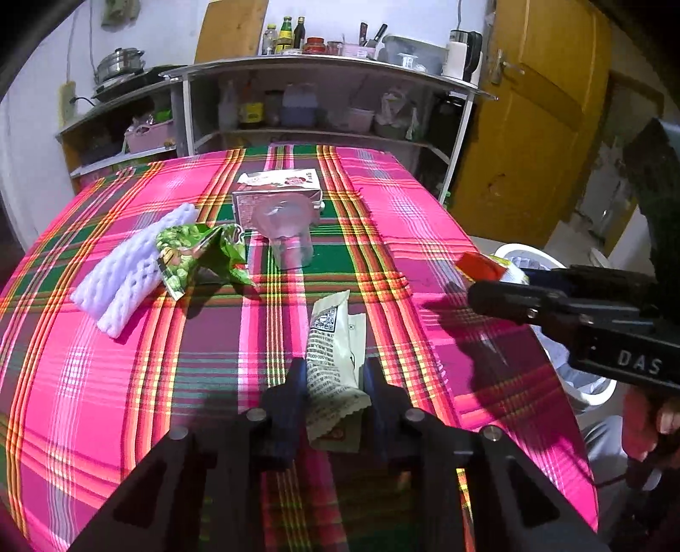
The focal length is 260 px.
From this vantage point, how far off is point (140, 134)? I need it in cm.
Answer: 62.2
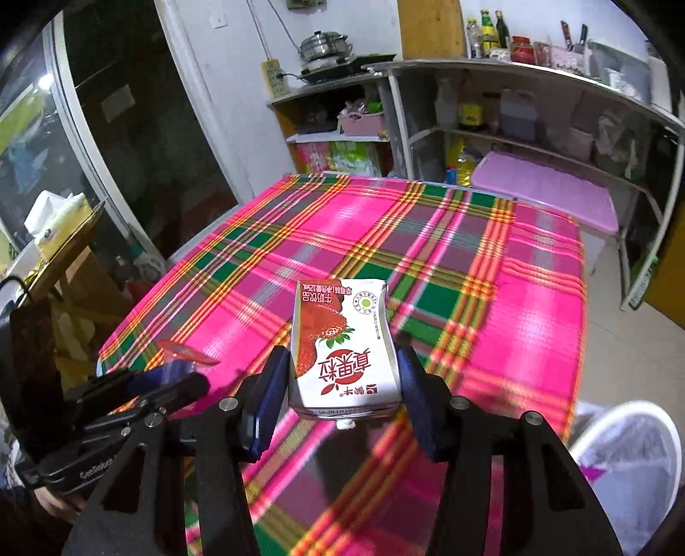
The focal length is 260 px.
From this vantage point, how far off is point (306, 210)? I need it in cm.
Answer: 42.8
